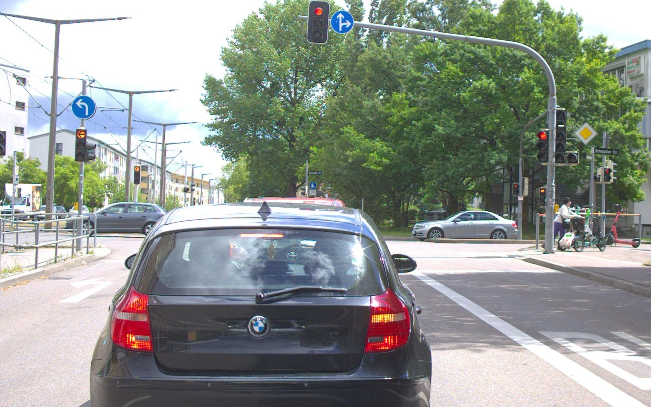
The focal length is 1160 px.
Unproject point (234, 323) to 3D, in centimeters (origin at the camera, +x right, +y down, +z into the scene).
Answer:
(-41, 57, 533)

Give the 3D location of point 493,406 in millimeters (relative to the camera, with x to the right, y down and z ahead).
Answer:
(1213, 1465, 8288)

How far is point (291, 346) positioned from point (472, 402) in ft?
11.4

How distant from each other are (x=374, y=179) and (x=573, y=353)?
5957cm

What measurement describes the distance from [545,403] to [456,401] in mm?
660

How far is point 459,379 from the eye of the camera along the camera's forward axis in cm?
950

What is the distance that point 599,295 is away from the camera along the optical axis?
18.1 m

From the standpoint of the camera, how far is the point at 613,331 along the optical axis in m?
13.1

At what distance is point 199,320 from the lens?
5294mm

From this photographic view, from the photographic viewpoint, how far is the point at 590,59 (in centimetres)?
5887

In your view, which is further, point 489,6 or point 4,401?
point 489,6

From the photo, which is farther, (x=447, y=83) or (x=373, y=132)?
(x=373, y=132)

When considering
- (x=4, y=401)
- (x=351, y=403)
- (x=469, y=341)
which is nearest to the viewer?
(x=351, y=403)

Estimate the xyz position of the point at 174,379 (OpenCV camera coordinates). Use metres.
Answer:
(-0.70, 0.84, 5.46)

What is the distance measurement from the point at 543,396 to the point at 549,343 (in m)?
3.15

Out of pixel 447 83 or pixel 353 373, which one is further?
pixel 447 83

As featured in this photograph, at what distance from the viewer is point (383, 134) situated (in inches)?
2771

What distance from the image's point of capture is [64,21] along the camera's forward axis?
52.9 m

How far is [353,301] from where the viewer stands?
536 cm

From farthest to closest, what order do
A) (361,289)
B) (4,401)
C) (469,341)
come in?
(469,341), (4,401), (361,289)

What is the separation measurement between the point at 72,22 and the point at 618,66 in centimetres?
3221

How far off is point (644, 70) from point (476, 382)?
5742 centimetres

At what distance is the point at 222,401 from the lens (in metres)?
5.28
